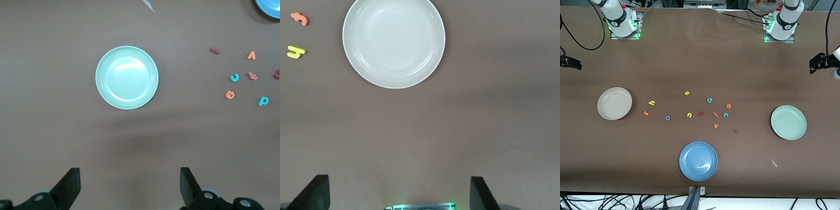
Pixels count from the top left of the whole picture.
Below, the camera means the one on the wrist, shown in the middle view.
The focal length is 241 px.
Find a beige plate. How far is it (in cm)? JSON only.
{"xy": [394, 37], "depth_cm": 48.3}
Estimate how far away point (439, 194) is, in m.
0.65
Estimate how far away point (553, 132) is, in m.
0.58
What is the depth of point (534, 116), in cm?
56.0
